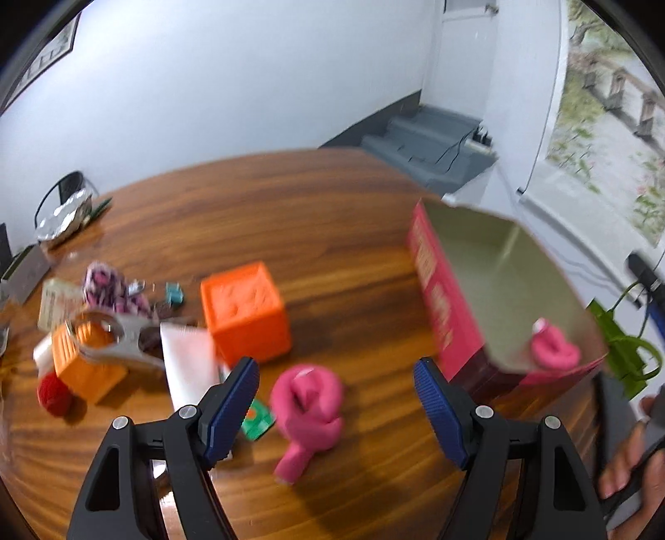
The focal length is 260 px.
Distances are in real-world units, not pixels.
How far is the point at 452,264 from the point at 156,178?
71.0 cm

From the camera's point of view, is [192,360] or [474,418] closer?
[474,418]

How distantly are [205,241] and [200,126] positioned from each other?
5.317 feet

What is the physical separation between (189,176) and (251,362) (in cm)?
59.3

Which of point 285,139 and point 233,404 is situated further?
point 285,139

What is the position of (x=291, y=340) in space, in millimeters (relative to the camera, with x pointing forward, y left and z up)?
(213, 38, -40)

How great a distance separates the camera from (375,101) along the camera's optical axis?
4.911ft

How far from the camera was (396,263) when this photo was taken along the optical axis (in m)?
0.30

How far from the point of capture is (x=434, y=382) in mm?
86

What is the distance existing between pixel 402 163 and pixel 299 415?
4.851ft

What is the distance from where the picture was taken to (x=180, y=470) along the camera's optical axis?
4.3 centimetres

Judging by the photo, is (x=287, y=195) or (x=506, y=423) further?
(x=287, y=195)

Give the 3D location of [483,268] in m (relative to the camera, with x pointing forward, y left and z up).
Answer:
(0.303, -0.199, 0.033)

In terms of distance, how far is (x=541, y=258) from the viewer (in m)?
0.24

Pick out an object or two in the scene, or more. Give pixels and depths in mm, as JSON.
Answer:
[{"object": "red tin", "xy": [441, 303], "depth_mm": 215}, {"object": "counter", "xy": [291, 216], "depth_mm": 363}, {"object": "knotted pink foam tube", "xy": [309, 409], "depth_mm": 157}]

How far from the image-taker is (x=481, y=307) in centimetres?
25.2

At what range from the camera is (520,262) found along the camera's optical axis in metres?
0.28

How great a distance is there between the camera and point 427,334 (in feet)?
0.74
